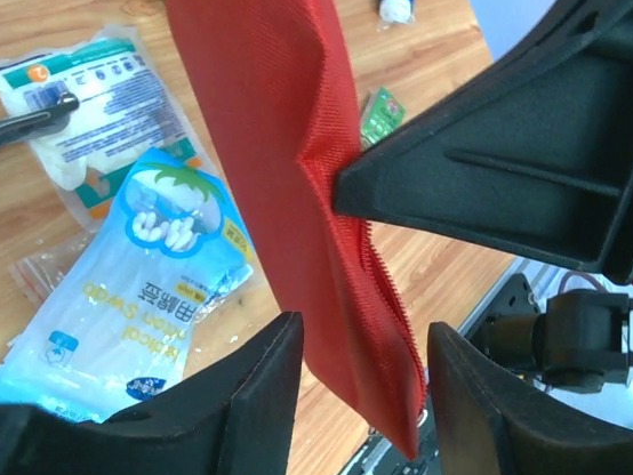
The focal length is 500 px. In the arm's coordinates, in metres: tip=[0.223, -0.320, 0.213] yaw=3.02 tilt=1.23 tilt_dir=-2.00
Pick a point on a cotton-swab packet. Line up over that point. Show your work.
Cotton-swab packet: at (118, 307)
Going straight down, the gripper lands at: (362, 327)
Offset right in the image ≈ -0.027 m
Offset up in the image ≈ 0.023 m
Image right, in the arm's axes = (cos(yaw), sin(yaw)) = (cos(3.02), sin(3.02)) = (-0.993, 0.121)
Image up, in the arm's axes = (-sin(yaw), cos(yaw)) = (-0.121, -0.993)
Move = offset right · image right + offset up · image up = -0.027 · (-0.993, 0.121) + 0.023 · (-0.121, -0.993) = (0.024, -0.026) m
New position = tip + move = (0.223, -0.320) + (0.024, -0.026) = (0.247, -0.346) m
Distance to move = √(0.024² + (-0.026)²) = 0.035 m
Lined up before the move (within 0.02 m)? 0.035 ≥ 0.02, so no
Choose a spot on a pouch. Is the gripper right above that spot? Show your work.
Pouch: at (272, 136)
Going straight down, the gripper lands at: (362, 327)
Offset right in the image ≈ -0.028 m
Offset up in the image ≈ 0.058 m
Image right, in the arm's axes = (cos(yaw), sin(yaw)) = (cos(3.02), sin(3.02)) = (-0.993, 0.121)
Image up, in the arm's axes = (-sin(yaw), cos(yaw)) = (-0.121, -0.993)
Move = offset right · image right + offset up · image up = -0.028 · (-0.993, 0.121) + 0.058 · (-0.121, -0.993) = (0.021, -0.061) m
New position = tip + move = (0.223, -0.320) + (0.021, -0.061) = (0.244, -0.381) m
Distance to move = √(0.021² + (-0.061)²) = 0.065 m
Lined up (within 0.02 m)? 0.065 ≥ 0.02, so no
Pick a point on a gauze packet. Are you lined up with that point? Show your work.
Gauze packet: at (89, 113)
Going straight down, the gripper lands at: (362, 327)
Offset right in the image ≈ -0.055 m
Offset up in the image ≈ 0.133 m
Image right, in the arm's axes = (cos(yaw), sin(yaw)) = (cos(3.02), sin(3.02)) = (-0.993, 0.121)
Image up, in the arm's axes = (-sin(yaw), cos(yaw)) = (-0.121, -0.993)
Move = offset right · image right + offset up · image up = -0.055 · (-0.993, 0.121) + 0.133 · (-0.121, -0.993) = (0.039, -0.139) m
New position = tip + move = (0.223, -0.320) + (0.039, -0.139) = (0.262, -0.459) m
Distance to move = √(0.039² + (-0.139)²) = 0.144 m
Lined up (within 0.02 m)? 0.144 ≥ 0.02, so no
